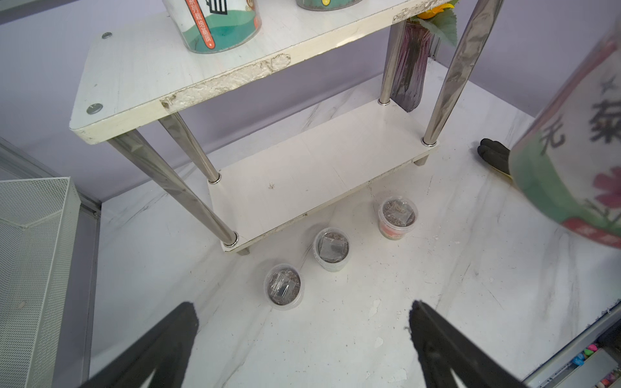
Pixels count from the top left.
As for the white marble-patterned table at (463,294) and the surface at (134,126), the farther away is the white marble-patterned table at (463,294).
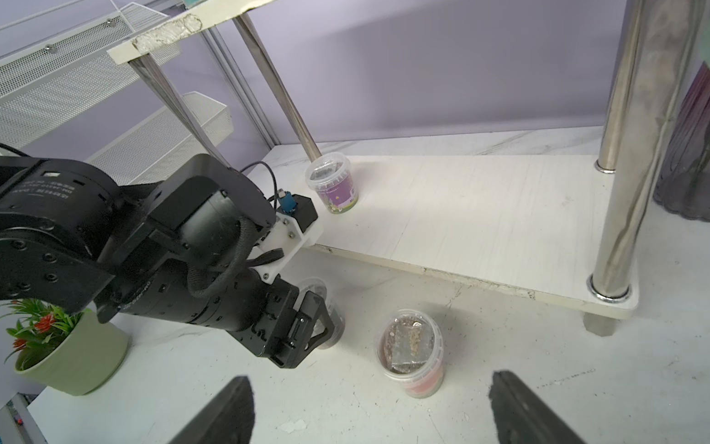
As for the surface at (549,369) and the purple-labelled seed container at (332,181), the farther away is the purple-labelled seed container at (332,181).
